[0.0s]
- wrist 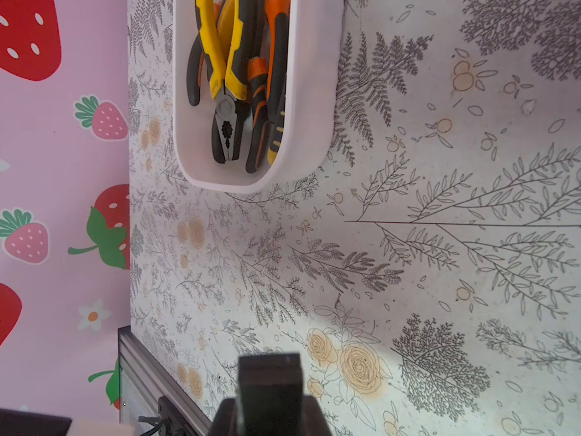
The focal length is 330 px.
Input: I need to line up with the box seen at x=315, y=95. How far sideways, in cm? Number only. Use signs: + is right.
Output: +3.3
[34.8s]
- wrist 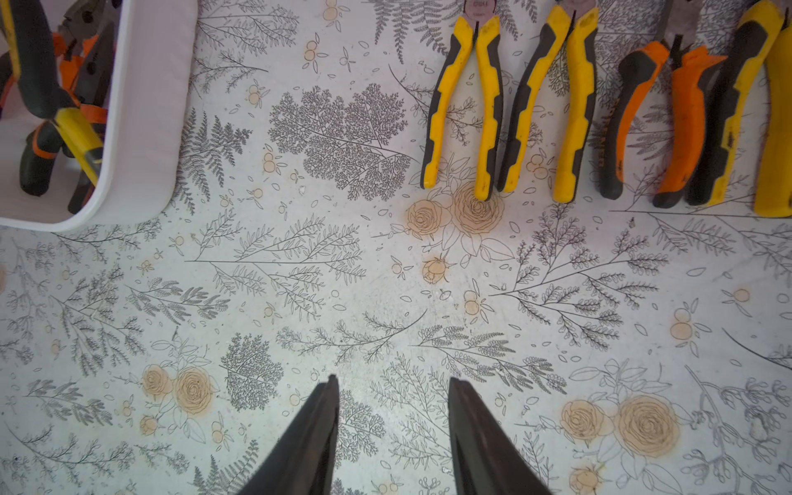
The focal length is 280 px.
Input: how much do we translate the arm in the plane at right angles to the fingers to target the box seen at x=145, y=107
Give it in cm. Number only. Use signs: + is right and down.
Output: -19.1, -7.9
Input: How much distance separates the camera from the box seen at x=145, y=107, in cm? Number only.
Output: 21.4
